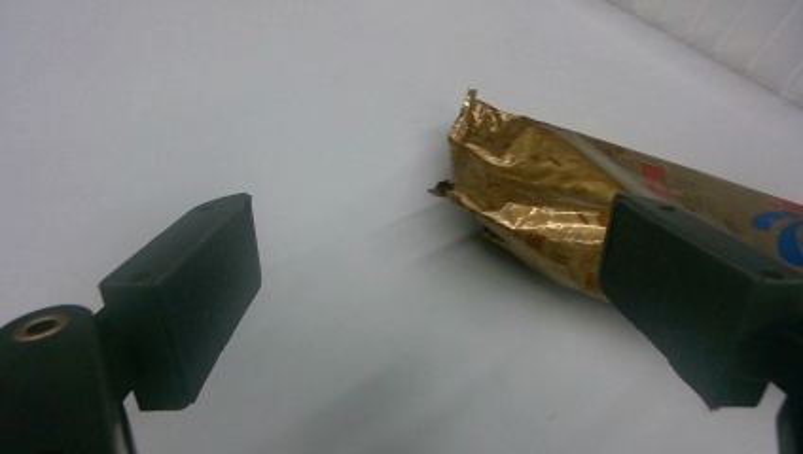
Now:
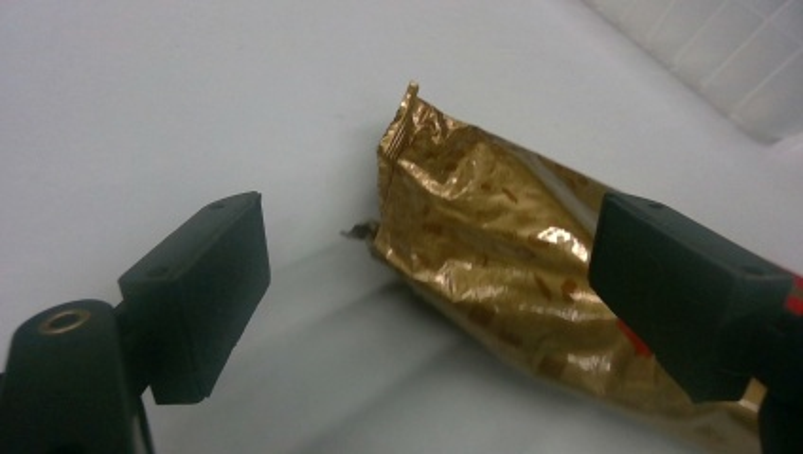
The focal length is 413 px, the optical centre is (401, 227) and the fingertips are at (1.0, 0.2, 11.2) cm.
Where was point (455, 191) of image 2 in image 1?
[511, 162]
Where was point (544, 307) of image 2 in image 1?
[586, 234]
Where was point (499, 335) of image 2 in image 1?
[550, 257]
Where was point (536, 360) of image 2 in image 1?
[583, 276]
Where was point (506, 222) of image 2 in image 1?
[552, 179]
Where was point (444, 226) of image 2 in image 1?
[503, 184]
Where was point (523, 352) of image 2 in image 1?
[571, 269]
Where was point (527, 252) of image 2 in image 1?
[570, 197]
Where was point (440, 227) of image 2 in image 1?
[500, 185]
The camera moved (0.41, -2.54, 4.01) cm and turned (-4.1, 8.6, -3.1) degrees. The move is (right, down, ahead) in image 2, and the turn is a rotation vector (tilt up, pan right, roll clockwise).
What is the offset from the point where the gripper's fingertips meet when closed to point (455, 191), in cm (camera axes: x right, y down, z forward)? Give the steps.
In image 1: (511, 162)
Lens distortion: small
Corrected for the turn = (511, 162) rotated by (4.1, -8.6, 3.1) degrees = (452, 138)
Shift in y = 138 - 191 = -53 px
Pixels from centre = 138 - 227 = -89 px
Depth = (focal length · move down - pixels from centre · move ahead) / shift = (413 · (-2.54) - (-89) · 4.01) / (-53) = (-1049.02 - (-356.89)) / (-53) = -692.13 / (-53) = 13.1 cm
Right of the camera = (x - centre x) · depth / focal length = (455 - 401) · 13.1 / 413 = 1.7 cm
Down from the camera = (y - centre y) · depth / focal length = (191 - 227) · 13.1 / 413 = -1.1 cm
Offset = (right, down, depth) - fingertips = (1.7, -1.1, 13.1) - (1.0, 0.2, 11.2) = (0.7, -1.3, 1.9) cm
Between the fingers? no
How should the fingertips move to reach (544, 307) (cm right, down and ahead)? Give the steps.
In image 1: (586, 234)
Lens distortion: small
Corrected for the turn = (586, 234) rotated by (4.1, -8.6, 3.1) degrees = (516, 213)
Shift in y = 213 - 307 = -94 px
Pixels from centre = 213 - 227 = -14 px
Depth = (focal length · move down - pixels from centre · move ahead) / shift = (413 · (-2.54) - (-14) · 4.01) / (-94) = (-1049.02 - (-56.14)) / (-94) = -992.88 / (-94) = 10.6 cm
Right of the camera = (x - centre x) · depth / focal length = (544 - 401) · 10.6 / 413 = 3.7 cm
Down from the camera = (y - centre y) · depth / focal length = (307 - 227) · 10.6 / 413 = 2.1 cm
Offset = (right, down, depth) - fingertips = (3.7, 2.1, 10.6) - (1.0, 0.2, 11.2) = (2.7, 1.9, -0.6) cm
Between the fingers? maybe
